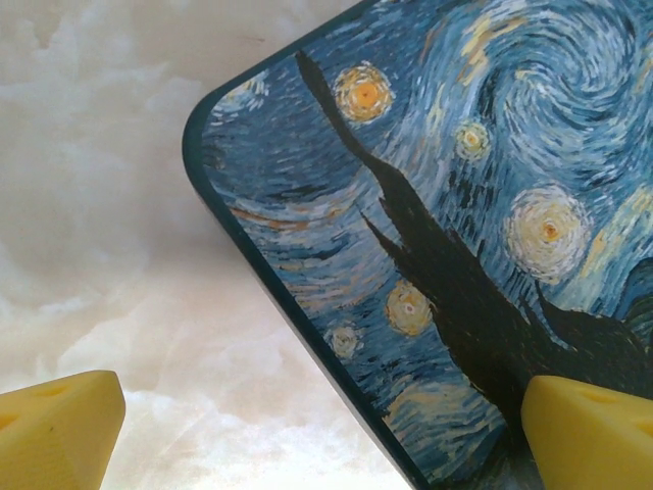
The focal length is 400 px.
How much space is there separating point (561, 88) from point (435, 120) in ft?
0.12

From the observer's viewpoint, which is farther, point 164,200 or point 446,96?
point 164,200

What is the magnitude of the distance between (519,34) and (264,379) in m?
0.14

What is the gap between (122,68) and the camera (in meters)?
0.15

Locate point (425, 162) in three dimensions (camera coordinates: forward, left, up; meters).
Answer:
(0.091, -0.024, 0.020)

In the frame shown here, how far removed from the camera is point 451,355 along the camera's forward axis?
0.09 meters

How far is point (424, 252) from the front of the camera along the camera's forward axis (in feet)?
0.30

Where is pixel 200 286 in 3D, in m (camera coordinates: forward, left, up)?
(0.149, 0.044, -0.014)

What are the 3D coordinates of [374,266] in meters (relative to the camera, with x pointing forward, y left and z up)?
(0.089, -0.012, -0.004)

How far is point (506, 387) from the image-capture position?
92 mm

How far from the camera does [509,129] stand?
0.10 metres

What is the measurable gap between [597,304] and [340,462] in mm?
111

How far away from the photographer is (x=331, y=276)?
88 mm

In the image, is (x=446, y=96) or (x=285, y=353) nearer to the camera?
(x=446, y=96)

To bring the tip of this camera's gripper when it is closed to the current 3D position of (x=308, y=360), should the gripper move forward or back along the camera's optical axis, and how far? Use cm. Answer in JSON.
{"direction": "forward", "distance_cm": 6.4}

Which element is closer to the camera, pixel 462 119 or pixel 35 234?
pixel 462 119

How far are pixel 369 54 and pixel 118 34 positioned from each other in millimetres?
107

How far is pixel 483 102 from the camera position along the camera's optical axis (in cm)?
9.4

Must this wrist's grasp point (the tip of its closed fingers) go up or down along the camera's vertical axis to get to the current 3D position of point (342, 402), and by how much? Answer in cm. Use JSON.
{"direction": "down", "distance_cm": 2.7}

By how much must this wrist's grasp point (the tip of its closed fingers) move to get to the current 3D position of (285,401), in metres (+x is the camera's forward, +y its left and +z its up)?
(0.061, 0.014, -0.025)

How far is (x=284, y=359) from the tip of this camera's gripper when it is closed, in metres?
0.06

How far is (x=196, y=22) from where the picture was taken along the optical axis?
152 millimetres

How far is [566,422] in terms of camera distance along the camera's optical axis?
3.14 inches

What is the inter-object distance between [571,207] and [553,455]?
0.185 feet

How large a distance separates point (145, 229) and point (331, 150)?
0.290 feet
